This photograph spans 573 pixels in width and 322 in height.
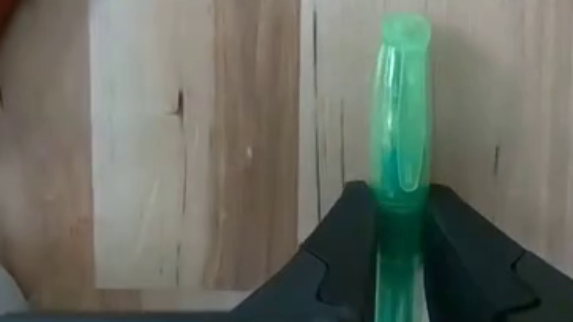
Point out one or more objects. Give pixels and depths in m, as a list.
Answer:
- green marker [401,101]: 0.095 m
- barrel [396,221]: 0.096 m

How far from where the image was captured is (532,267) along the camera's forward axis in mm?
67

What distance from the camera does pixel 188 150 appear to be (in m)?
0.105

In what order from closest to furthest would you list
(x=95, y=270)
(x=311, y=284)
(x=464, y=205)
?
(x=311, y=284) → (x=464, y=205) → (x=95, y=270)

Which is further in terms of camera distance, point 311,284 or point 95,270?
point 95,270

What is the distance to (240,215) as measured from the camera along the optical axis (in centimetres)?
10.6

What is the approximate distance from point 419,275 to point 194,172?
0.159 ft

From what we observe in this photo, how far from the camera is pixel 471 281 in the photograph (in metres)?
0.069

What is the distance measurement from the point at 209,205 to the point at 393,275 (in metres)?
0.039

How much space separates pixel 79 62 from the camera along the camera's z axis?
0.343 feet

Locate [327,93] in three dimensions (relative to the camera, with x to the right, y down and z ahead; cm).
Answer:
(0.8, -1.3, 10.0)

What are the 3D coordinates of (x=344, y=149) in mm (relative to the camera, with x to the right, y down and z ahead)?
(12, -2, 102)

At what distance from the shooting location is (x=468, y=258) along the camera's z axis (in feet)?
0.237

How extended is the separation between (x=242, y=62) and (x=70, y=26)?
0.034 metres

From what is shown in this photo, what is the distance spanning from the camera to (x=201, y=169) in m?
0.106

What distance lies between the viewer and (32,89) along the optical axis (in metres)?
0.106

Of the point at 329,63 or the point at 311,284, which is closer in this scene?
the point at 311,284
